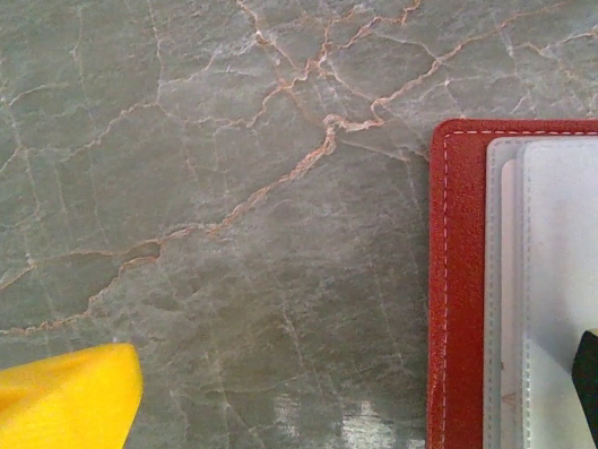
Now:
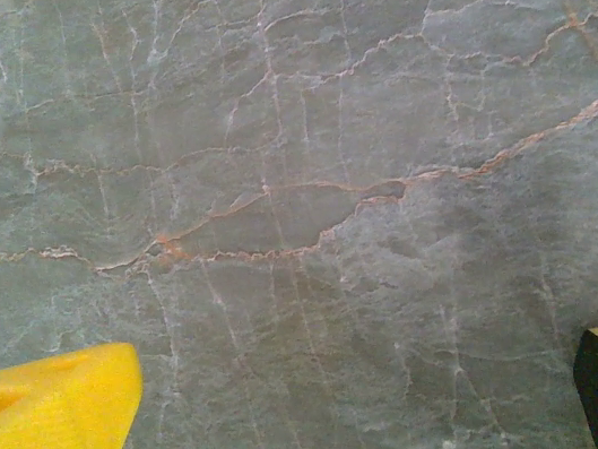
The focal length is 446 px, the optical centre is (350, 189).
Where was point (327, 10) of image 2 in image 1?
[68, 83]
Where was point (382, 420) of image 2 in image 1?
out of view
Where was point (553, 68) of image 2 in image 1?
[271, 128]
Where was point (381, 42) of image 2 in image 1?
[122, 112]
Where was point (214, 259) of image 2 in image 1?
out of view
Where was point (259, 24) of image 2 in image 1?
[3, 99]
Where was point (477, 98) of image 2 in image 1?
[212, 160]
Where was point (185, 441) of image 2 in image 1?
out of view
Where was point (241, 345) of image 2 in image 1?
hidden
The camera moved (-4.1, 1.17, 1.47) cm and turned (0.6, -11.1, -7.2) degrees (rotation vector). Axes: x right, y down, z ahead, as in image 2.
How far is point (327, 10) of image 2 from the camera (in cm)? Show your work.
Same point in image 1: (68, 83)
Lens distortion: small
With the camera's turn undone = (68, 83) rotated by (-0.6, 11.1, 7.2) degrees = (191, 71)
Shift in x = 191 − 327 = -136 px
Pixels from centre = 191 − 350 = -159 px
Depth = (focal length × move right − pixels from centre × move ahead) ÷ shift = (446 × (-4.1) − (-159) × 1.47) ÷ (-136) = (-1828.6 − (-233.73)) ÷ (-136) = -1594.87 ÷ (-136) = 11.7 cm
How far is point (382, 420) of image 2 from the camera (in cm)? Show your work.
Same point in image 1: out of view, so can't triangulate
Estimated depth ≈ 10.7 cm
